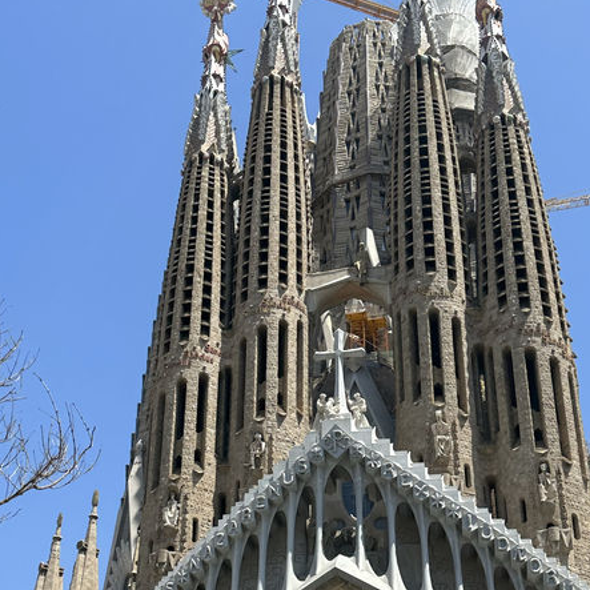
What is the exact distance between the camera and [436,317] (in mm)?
34516

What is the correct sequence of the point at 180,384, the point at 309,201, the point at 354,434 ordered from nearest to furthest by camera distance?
the point at 354,434
the point at 180,384
the point at 309,201

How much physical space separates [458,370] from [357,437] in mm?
6189

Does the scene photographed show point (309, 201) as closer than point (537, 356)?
No

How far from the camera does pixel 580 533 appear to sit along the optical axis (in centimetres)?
2977

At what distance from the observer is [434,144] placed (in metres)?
38.5

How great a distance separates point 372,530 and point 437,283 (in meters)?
9.45

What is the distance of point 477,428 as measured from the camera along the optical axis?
3310 centimetres

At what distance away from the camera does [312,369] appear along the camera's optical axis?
38.7 metres

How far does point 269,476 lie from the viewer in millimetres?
28565

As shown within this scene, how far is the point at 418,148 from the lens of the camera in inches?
1514

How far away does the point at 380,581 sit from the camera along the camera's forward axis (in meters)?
26.1

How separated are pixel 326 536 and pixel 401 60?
19.7m

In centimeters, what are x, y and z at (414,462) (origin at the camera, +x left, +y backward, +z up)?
(-312, -3032, -436)

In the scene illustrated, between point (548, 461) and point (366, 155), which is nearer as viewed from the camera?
point (548, 461)

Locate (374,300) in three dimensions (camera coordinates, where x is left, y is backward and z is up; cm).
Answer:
(-262, -3833, -17)

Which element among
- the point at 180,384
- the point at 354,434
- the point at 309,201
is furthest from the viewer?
the point at 309,201

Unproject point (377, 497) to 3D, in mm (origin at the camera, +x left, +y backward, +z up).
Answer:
(-2008, -28370, -4926)

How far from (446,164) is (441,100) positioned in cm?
287

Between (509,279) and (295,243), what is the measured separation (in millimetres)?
7093

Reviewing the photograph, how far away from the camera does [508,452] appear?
3175 cm

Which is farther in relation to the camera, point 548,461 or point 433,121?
point 433,121

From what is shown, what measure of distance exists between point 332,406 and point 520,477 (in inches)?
215
